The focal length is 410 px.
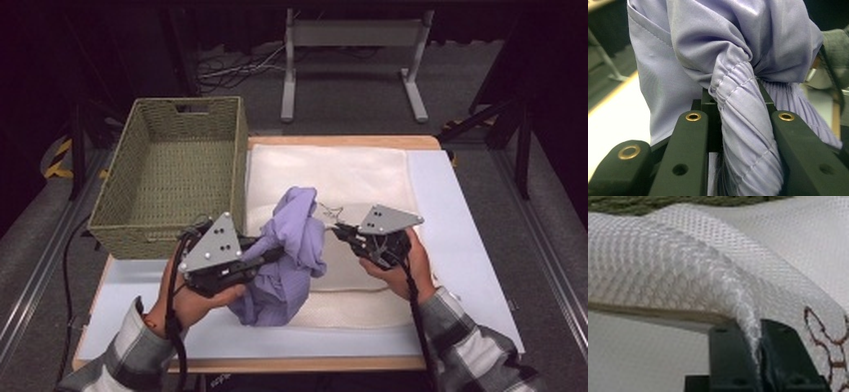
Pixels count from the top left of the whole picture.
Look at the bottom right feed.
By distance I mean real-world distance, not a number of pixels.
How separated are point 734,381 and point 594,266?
0.340ft

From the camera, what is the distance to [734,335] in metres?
0.101

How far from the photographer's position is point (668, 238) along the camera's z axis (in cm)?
14.6

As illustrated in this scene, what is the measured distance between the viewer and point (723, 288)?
0.125m

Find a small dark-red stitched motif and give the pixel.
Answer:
(838, 357)

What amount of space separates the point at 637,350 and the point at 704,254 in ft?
0.340

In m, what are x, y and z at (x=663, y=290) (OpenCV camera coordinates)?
(-0.019, -0.001, 0.144)

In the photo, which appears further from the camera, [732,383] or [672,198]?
[672,198]

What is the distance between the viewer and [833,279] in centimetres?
32.5

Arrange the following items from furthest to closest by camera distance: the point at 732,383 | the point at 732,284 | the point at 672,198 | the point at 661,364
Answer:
the point at 672,198
the point at 661,364
the point at 732,284
the point at 732,383

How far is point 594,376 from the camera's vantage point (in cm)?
21.2

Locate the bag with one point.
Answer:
(602,381)

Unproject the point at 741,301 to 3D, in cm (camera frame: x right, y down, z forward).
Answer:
(0.7, 0.2, 11.9)

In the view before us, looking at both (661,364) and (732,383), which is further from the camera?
(661,364)

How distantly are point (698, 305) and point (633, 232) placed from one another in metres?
0.043

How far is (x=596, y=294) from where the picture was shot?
0.542 feet

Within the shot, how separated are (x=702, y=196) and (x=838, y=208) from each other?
0.137 meters

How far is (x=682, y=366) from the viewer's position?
220 millimetres

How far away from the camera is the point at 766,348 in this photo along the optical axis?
9.5cm
